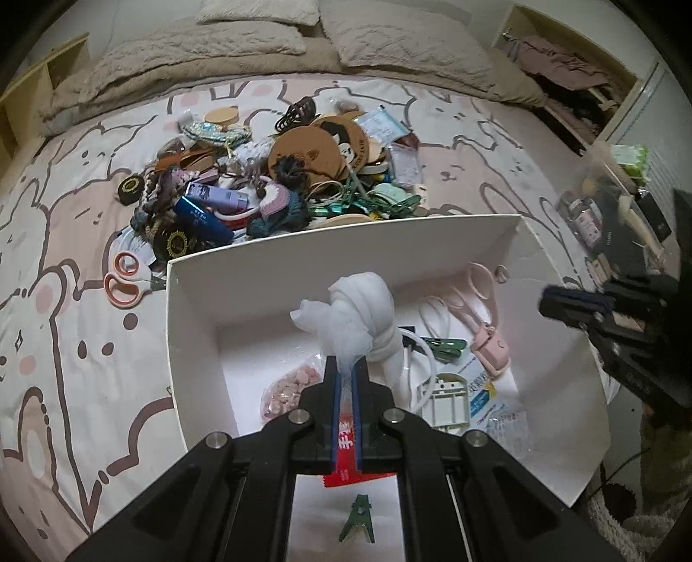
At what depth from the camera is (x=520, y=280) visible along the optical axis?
0.796ft

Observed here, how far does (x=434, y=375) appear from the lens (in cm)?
21.9

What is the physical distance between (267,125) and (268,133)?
30 mm

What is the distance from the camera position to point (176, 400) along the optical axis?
0.100 meters

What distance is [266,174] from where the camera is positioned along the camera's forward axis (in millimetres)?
326

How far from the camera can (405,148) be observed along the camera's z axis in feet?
1.225

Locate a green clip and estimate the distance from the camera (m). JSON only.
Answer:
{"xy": [360, 510], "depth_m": 0.177}

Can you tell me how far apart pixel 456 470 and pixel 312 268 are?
0.160 meters

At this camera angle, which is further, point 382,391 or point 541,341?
point 541,341

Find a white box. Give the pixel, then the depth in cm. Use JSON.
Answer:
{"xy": [346, 235], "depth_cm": 17.2}

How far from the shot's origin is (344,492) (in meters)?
0.188

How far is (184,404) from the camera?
0.354ft

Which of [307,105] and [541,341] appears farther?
[307,105]

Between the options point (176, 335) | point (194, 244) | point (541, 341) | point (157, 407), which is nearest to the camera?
point (176, 335)

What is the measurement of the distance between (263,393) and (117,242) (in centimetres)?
28.6

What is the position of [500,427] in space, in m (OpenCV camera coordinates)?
(0.169, 0.141, 0.226)

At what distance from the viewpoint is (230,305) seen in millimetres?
200

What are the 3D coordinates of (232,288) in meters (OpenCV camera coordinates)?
(-0.081, -0.006, 0.180)

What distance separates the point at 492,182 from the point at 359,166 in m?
0.314
